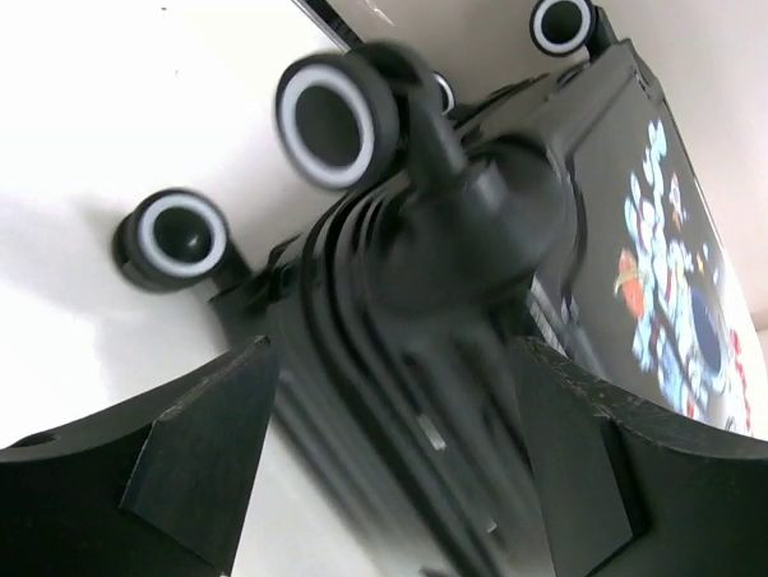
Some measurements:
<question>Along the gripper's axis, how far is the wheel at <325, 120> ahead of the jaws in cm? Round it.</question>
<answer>The along-axis distance from the fingertips to the wheel at <325, 120> works out to 9 cm.</answer>
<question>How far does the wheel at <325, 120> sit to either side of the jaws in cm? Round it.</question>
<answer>Seen from the wrist camera, the wheel at <325, 120> is offset from the fingertips by 3 cm to the left.</answer>
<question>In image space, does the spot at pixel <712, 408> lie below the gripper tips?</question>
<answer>Yes.</answer>
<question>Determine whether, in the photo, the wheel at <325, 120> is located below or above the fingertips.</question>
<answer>In the photo, the wheel at <325, 120> is above the fingertips.</answer>
